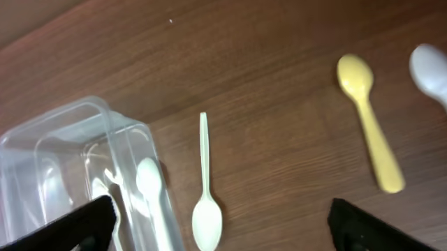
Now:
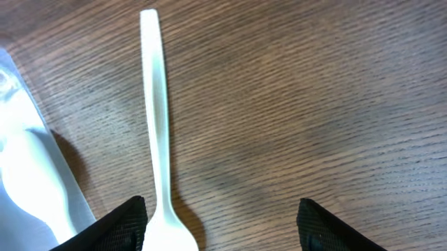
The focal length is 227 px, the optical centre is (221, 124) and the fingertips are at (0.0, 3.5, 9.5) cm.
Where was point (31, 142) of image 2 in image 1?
[151, 163]
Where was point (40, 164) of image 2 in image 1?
[154, 172]
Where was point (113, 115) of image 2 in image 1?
[184, 152]
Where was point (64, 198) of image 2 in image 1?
[160, 189]
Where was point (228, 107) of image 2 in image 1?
[233, 149]
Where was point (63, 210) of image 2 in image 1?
[158, 194]
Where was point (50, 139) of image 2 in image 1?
[158, 162]
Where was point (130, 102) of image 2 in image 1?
[192, 146]
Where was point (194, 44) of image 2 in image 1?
[219, 125]
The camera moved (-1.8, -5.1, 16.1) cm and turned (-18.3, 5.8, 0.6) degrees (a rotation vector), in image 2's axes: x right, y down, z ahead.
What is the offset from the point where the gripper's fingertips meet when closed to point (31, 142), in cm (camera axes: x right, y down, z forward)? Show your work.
Same point in image 1: (151, 163)
Lens distortion: small
Without the rotation = (151, 163) rotated by (18.3, -5.8, -0.6) degrees = (125, 91)
Shift in x = 125 - 31 = 94 px
Pixels from centre = 125 - 221 = -96 px
Depth = (focal length × move right - pixels from centre × move ahead) / shift = (227 × (-1.8) - (-96) × 16.1) / 94 = (-408.6 - (-1545.6)) / 94 = 1137 / 94 = 12.1 cm
Right of the camera = (x - centre x) × depth / focal length = (31 - 221) × 12.1 / 227 = -10.1 cm
Down from the camera = (y - centre y) × depth / focal length = (142 - 124) × 12.1 / 227 = 1.0 cm
Offset = (right, down, depth) - fingertips = (-10.1, 1.0, 12.1) - (0.0, 3.5, 9.5) = (-10.1, -2.5, 2.6) cm
Would the fingertips close on that exact spot? no
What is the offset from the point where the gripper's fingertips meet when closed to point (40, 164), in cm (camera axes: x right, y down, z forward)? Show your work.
Same point in image 1: (154, 172)
Lens distortion: small
Without the rotation = (154, 172) rotated by (18.3, -5.8, -0.6) degrees = (129, 100)
Shift in x = 129 - 40 = 89 px
Pixels from centre = 129 - 221 = -92 px
Depth = (focal length × move right - pixels from centre × move ahead) / shift = (227 × (-1.8) - (-92) × 16.1) / 89 = (-408.6 - (-1481.2)) / 89 = 1072.6 / 89 = 12.1 cm
Right of the camera ≈ -9.8 cm
Down from the camera ≈ 2.2 cm
Offset = (right, down, depth) - fingertips = (-9.8, 2.2, 12.1) - (0.0, 3.5, 9.5) = (-9.8, -1.3, 2.6) cm
Would the fingertips close on that exact spot? no
